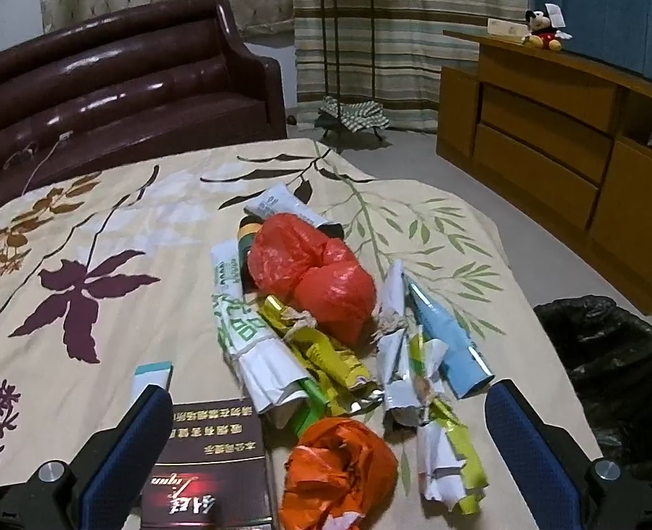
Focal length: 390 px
Query: For this image, determine the depth of the surface at x=378, y=43. Tell me briefly.
Result: About 1927 mm.
Query: Is it the surface at x=570, y=106 or the surface at x=218, y=123 that's closer to the camera? Tell me briefly.
Result: Looks like the surface at x=570, y=106.
Query: how far apart the surface at x=289, y=179 and the surface at x=319, y=270
Tell me briefly.
Result: It's about 231 mm.
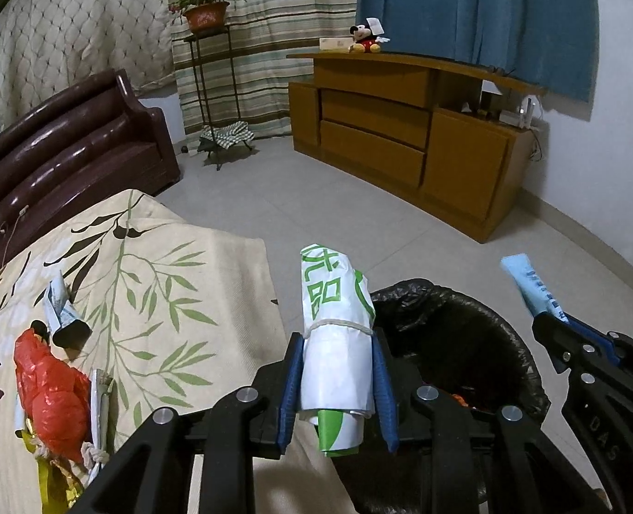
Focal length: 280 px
Query: For this image, determine the depth of the surface at x=465, y=213. Tell me briefly.
Result: About 1053 mm.
Query: Is it the surface at x=402, y=129 or the surface at x=237, y=175 that's closer to the camera? Tell me briefly.
Result: Looks like the surface at x=402, y=129.
Query: how far apart the surface at x=205, y=441 and the surface at x=206, y=161
Tell me briefly.
Result: It's about 2135 mm.
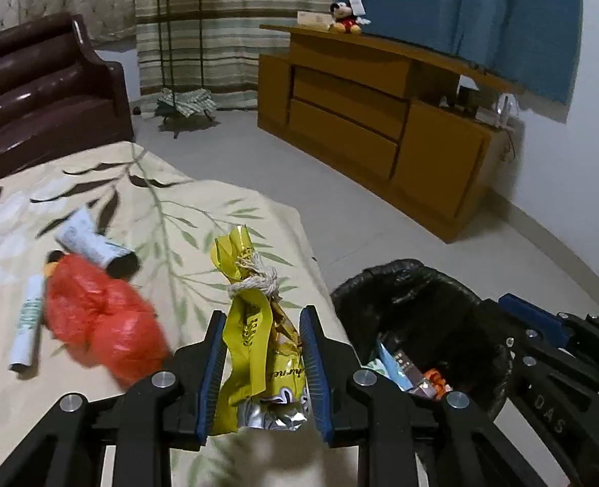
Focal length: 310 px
Query: For this image, determine the depth of the surface at x=436, y=126. Tell me briefly.
Result: About 1030 mm.
Query: Is it the surface at x=496, y=75 or the surface at x=178, y=385 that's closer to the camera? Tell me briefly.
Result: Looks like the surface at x=178, y=385.
Query: how far apart the surface at x=496, y=75 and the surface at x=463, y=61
Tell me briefly.
Result: It's about 188 mm.
